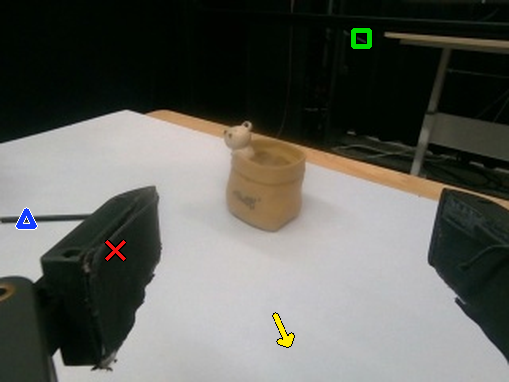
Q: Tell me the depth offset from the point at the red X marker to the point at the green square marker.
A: About 1581 mm
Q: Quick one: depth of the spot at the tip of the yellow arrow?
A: About 248 mm
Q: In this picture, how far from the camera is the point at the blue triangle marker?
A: About 379 mm
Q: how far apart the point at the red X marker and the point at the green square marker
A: About 1832 mm
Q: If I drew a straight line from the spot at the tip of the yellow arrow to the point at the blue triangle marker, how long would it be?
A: About 315 mm
